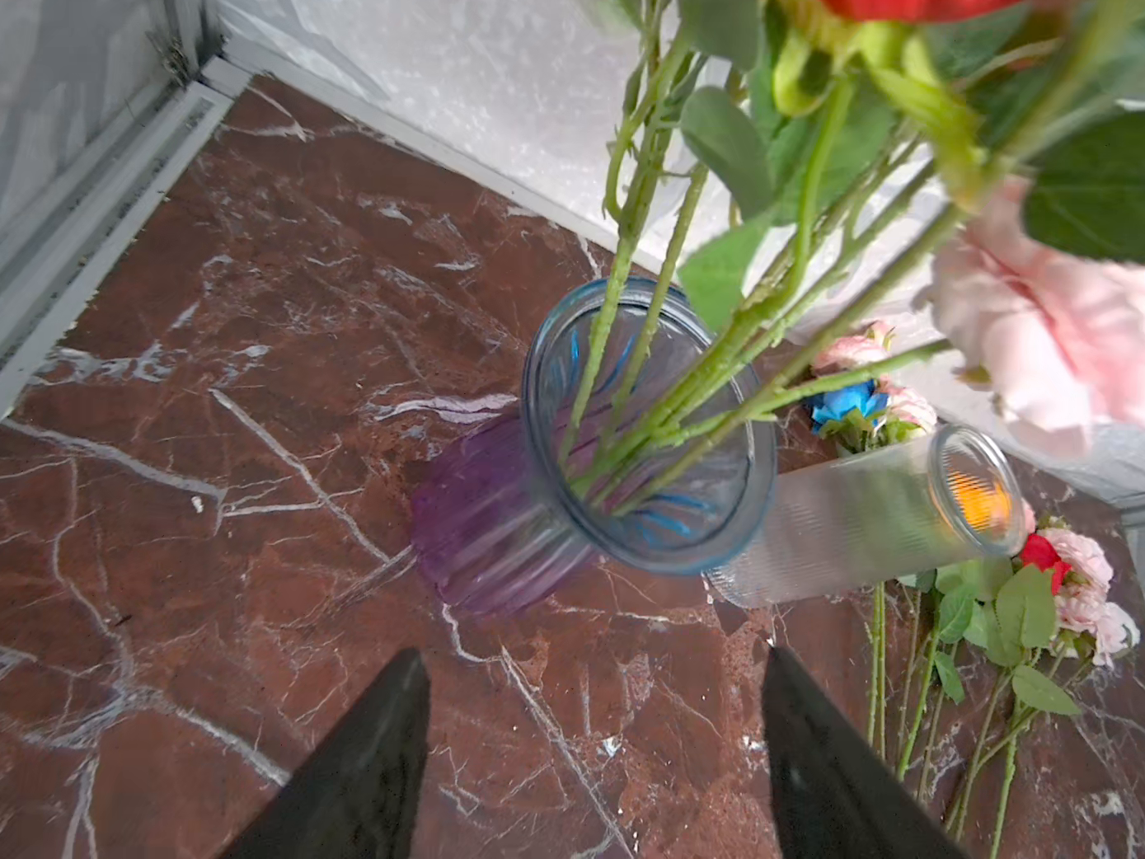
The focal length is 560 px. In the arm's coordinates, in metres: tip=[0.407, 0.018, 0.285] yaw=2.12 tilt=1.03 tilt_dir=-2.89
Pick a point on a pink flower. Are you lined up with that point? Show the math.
Pink flower: pixel (1100, 341)
Where the gripper would land, going straight down: (372, 686)
Error right in the image: about 0.113 m
Error up in the image: about 0.066 m
Image right, in the arm's axes = (cos(yaw), sin(yaw)) = (cos(2.12), sin(2.12)) = (-0.522, 0.853)
Image up, in the arm's axes = (-sin(yaw), cos(yaw)) = (-0.853, -0.522)
Move = error right * image right + error up * image up = 0.113 * (-0.522, 0.853) + 0.066 * (-0.853, -0.522) = (-0.115, 0.062) m
New position = tip + move = (0.407, 0.018) + (-0.115, 0.062) = (0.292, 0.080) m
Length of the move = sqrt((-0.115)^2 + 0.062^2) = 0.131 m
Lined up (within 0.02 m)? 0.131 >= 0.02, so no
